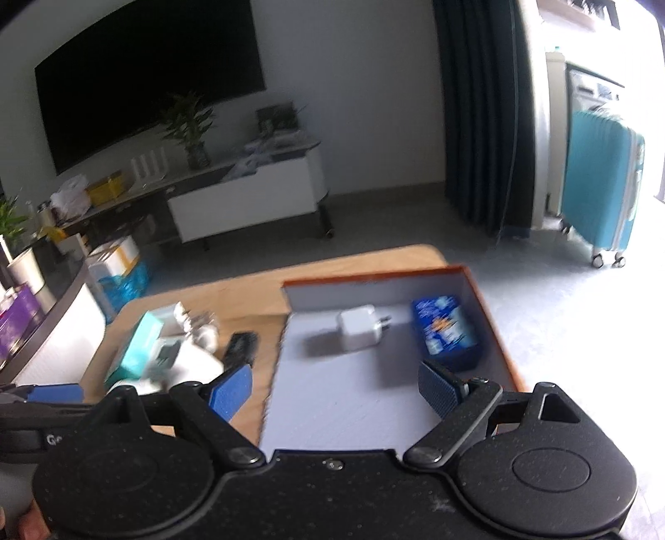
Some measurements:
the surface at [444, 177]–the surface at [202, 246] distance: 4.3 feet.
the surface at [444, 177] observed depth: 4.9 feet.
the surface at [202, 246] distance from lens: 4.8 feet.
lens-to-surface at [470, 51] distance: 2.7 feet.
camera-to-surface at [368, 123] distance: 4.3 feet.
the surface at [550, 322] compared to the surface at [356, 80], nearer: The surface at [550, 322].
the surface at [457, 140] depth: 3.9 feet.
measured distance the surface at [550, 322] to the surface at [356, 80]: 4.1 feet.
